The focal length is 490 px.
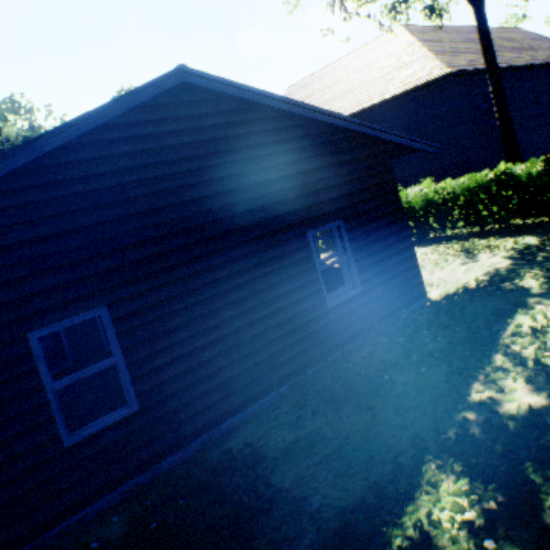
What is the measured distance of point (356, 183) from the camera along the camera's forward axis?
409 inches

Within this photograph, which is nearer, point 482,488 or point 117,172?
point 482,488

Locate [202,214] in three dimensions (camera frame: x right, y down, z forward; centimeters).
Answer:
(-119, -104, 821)

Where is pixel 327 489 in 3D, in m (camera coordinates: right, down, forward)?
(0.54, 2.12, 5.09)

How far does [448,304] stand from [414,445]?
14.6ft

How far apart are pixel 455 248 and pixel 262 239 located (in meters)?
7.76

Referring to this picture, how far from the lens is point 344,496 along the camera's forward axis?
4.92 m

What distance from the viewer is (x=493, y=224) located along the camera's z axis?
632 inches

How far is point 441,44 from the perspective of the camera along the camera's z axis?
926 inches

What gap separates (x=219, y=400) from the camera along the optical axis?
8.28 metres

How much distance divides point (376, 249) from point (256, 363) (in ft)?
12.6

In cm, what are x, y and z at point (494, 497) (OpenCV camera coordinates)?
(185, 184, 416)

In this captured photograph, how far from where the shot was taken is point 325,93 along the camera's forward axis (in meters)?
28.2

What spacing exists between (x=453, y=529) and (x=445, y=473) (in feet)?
2.29

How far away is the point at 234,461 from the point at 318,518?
5.71 feet

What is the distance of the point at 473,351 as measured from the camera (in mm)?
6801

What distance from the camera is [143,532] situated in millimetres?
5444

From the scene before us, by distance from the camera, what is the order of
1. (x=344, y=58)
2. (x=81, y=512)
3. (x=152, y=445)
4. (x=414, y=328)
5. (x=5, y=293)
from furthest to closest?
1. (x=344, y=58)
2. (x=414, y=328)
3. (x=152, y=445)
4. (x=81, y=512)
5. (x=5, y=293)

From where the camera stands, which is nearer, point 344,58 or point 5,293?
point 5,293

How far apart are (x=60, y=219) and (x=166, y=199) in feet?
5.22

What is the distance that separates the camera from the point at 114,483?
7.29m

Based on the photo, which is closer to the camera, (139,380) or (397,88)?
(139,380)

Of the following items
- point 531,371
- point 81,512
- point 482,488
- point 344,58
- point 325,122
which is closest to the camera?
point 482,488
